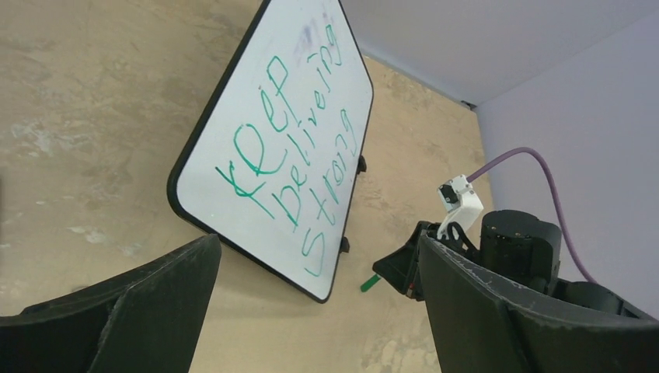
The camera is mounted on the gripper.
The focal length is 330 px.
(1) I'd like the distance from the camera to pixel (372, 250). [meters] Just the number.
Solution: 0.576
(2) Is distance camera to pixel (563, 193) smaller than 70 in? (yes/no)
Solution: Yes.
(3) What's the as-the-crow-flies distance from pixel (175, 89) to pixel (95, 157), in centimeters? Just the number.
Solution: 13.7
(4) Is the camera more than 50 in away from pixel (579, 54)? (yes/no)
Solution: No.
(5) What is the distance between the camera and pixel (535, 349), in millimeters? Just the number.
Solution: 63
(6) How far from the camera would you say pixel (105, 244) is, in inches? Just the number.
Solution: 14.1
